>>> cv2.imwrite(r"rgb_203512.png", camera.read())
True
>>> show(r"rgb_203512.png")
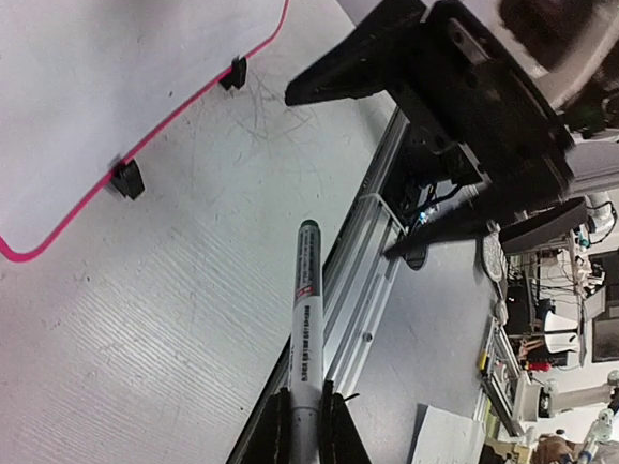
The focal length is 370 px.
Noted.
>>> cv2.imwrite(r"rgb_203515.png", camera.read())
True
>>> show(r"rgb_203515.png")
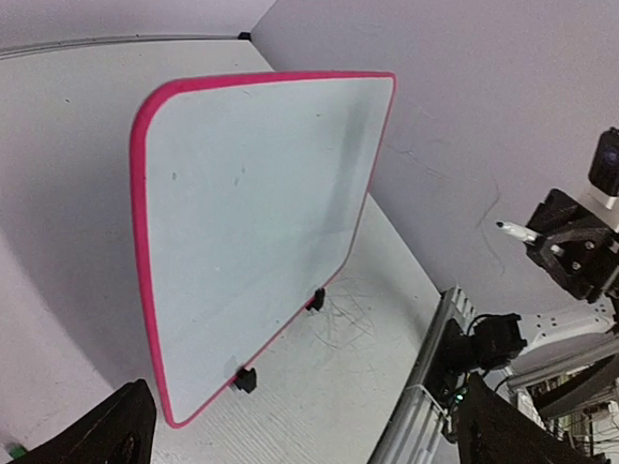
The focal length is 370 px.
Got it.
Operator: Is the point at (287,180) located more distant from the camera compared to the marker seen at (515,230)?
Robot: yes
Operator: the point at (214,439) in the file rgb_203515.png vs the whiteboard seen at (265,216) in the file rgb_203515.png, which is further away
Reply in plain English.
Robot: The point at (214,439) in the file rgb_203515.png is further away.
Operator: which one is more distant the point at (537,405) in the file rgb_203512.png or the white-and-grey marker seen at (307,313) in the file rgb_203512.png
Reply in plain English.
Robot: The farther one is the point at (537,405) in the file rgb_203512.png.
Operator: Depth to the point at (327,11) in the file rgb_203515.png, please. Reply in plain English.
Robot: 65.9 centimeters, roughly.
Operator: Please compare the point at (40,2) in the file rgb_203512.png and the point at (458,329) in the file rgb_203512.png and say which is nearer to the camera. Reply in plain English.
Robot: The point at (40,2) in the file rgb_203512.png, by the look of it.
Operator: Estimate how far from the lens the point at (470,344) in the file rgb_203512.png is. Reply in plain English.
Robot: It's 67.3 centimeters away.
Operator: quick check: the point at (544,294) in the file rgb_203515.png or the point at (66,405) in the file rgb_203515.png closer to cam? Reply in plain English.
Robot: Going with the point at (66,405) in the file rgb_203515.png.
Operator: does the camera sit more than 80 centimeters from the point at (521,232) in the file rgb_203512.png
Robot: yes
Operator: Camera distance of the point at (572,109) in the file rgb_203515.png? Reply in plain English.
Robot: Looks like 51.0 centimeters.
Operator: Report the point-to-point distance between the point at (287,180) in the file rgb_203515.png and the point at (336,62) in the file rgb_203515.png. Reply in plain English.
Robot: approx 53.7 centimeters
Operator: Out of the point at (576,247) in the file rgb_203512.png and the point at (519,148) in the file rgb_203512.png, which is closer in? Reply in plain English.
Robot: I'd say the point at (519,148) in the file rgb_203512.png.
